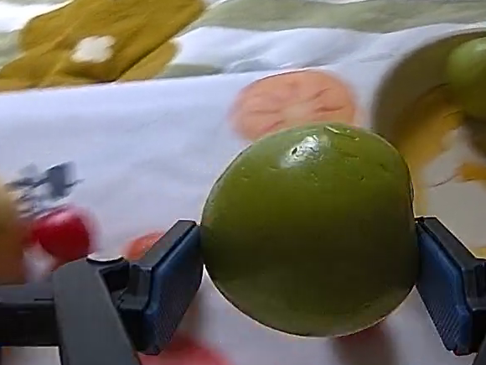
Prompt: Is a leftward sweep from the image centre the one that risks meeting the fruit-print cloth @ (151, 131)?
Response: yes

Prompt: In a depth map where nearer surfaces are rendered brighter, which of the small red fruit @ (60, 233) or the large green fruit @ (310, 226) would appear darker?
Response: the small red fruit

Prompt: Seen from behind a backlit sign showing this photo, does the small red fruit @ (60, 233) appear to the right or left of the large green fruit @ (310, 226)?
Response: right

